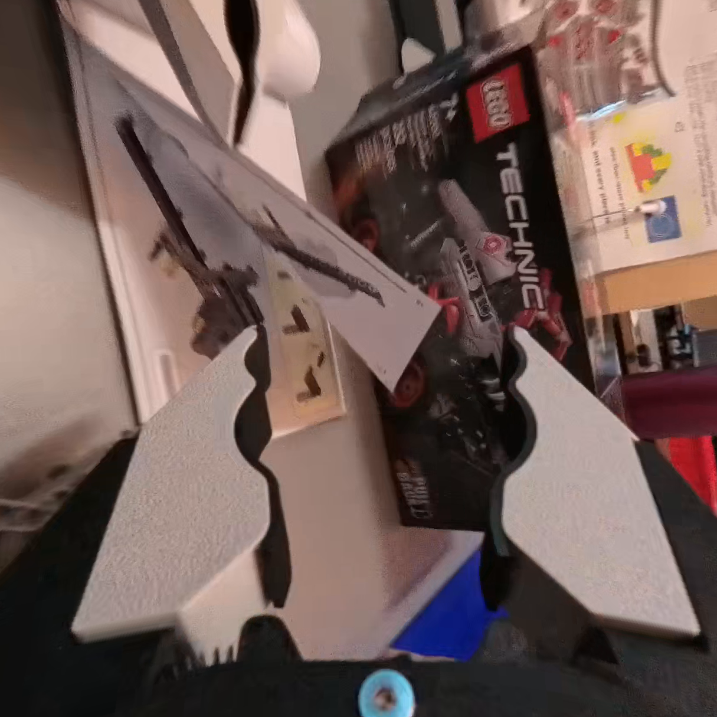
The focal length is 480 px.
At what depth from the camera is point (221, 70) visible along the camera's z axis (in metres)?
0.154

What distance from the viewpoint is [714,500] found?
1411 mm

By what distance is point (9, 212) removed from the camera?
0.173 meters

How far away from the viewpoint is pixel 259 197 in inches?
7.48

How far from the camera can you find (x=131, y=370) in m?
0.195

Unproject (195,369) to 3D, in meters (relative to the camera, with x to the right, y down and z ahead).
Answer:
(-0.072, 0.005, 0.218)

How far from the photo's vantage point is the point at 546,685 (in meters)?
0.049

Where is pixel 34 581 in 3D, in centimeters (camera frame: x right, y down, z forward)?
(-4.4, 3.1, 6.7)

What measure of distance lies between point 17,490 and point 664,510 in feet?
0.604

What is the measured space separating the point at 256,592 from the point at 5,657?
0.098 ft

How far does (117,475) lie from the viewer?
3.28 inches

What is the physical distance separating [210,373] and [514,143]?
21.5 centimetres

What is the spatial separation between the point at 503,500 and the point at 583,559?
14mm

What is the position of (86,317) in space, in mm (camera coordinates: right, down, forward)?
(-102, -15, 187)

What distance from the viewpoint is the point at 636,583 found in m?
0.062

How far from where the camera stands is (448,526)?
0.304 m
